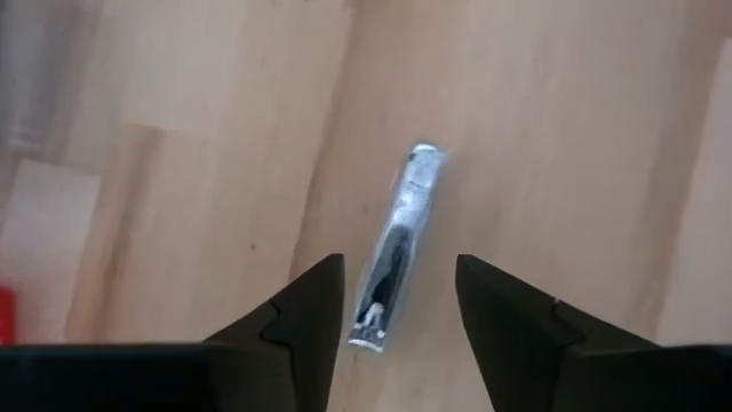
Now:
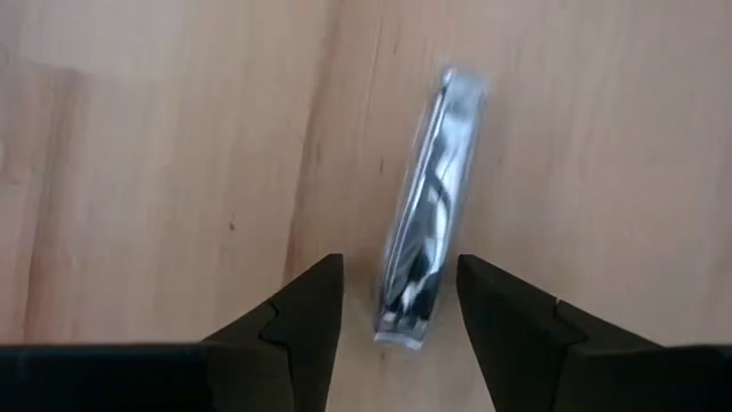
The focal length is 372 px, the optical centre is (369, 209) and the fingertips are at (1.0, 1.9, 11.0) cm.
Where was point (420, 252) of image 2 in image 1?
[386, 277]
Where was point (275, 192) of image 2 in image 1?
[285, 223]
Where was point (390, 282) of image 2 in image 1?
[362, 299]
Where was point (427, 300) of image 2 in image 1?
[386, 315]
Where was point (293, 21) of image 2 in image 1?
[307, 99]
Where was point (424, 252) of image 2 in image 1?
[390, 276]
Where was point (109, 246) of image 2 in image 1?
[163, 258]
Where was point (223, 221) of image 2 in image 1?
[247, 242]
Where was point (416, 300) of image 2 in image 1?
[379, 314]
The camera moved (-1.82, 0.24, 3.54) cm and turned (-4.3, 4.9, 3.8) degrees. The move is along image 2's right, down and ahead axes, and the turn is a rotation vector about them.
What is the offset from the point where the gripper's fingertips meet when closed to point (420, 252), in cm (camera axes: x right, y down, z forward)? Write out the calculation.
In image 1: (386, 277)
Lens distortion: small
With the camera's turn undone = (386, 277) rotated by (4.3, -4.9, -3.8) degrees = (358, 248)
Shift in x = 358 - 420 = -62 px
Pixels from centre = 358 - 369 = -11 px
Depth = (focal length * move right - pixels from centre * move ahead) / shift = (372 * (-1.82) - (-11) * 3.54) / (-62) = (-677.04 - (-38.94)) / (-62) = -638.1 / (-62) = 10.3 cm
Right of the camera = (x - centre x) * depth / focal length = (420 - 369) * 10.3 / 372 = 1.4 cm
Down from the camera = (y - centre y) * depth / focal length = (252 - 209) * 10.3 / 372 = 1.2 cm
Offset = (right, down, depth) - fingertips = (1.4, 1.2, 10.3) - (1.0, 1.9, 11.0) = (0.4, -0.7, -0.7) cm
If I closed now, would that point be between the fingertips? yes
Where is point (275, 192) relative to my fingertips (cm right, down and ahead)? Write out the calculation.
In image 1: (285, 223)
Lens distortion: small
With the camera's turn undone = (285, 223) rotated by (4.3, -4.9, -3.8) degrees = (251, 202)
Shift in x = 251 - 275 = -24 px
Pixels from centre = 251 - 369 = -118 px
Depth = (focal length * move right - pixels from centre * move ahead) / shift = (372 * (-1.82) - (-118) * 3.54) / (-24) = (-677.04 - (-417.72)) / (-24) = -259.32 / (-24) = 10.8 cm
Right of the camera = (x - centre x) * depth / focal length = (275 - 369) * 10.8 / 372 = -2.7 cm
Down from the camera = (y - centre y) * depth / focal length = (192 - 209) * 10.8 / 372 = -0.5 cm
Offset = (right, down, depth) - fingertips = (-2.7, -0.5, 10.8) - (1.0, 1.9, 11.0) = (-3.7, -2.4, -0.2) cm
If I closed now, would that point be between the fingertips? no
